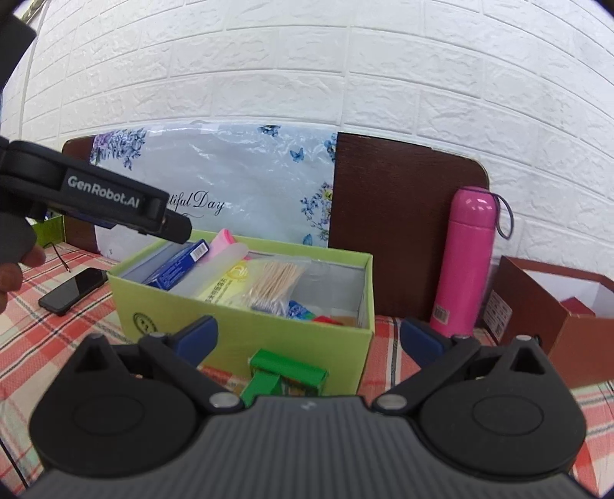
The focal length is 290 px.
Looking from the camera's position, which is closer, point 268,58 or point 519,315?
point 519,315

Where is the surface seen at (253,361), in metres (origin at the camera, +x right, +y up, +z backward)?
(-0.044, -0.089, -0.215)

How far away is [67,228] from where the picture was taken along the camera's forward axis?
513mm

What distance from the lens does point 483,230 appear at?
283 mm

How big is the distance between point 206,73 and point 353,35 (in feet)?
0.753

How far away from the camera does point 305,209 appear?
377 mm

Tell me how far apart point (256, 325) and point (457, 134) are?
343mm

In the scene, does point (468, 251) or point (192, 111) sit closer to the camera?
point (468, 251)

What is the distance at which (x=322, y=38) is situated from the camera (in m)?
0.320

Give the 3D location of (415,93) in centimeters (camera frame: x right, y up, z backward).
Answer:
(14.4, 20.9, -32.2)

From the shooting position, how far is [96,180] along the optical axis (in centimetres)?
8.5

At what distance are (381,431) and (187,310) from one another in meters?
0.229

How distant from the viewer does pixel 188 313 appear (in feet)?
0.787

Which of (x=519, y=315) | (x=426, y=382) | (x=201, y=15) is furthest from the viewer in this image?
(x=201, y=15)

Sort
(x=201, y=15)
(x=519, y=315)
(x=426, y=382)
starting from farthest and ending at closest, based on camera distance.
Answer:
(x=201, y=15)
(x=519, y=315)
(x=426, y=382)

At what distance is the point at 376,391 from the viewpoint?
0.253m

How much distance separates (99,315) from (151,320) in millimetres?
131

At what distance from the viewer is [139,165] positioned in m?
0.409

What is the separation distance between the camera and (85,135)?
1.460ft

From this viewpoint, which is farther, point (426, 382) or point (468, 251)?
point (468, 251)

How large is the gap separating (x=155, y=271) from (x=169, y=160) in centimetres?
18.1

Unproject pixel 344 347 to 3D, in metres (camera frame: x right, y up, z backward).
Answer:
(0.029, -0.078, -0.219)

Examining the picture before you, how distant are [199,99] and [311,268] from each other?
12.37 inches
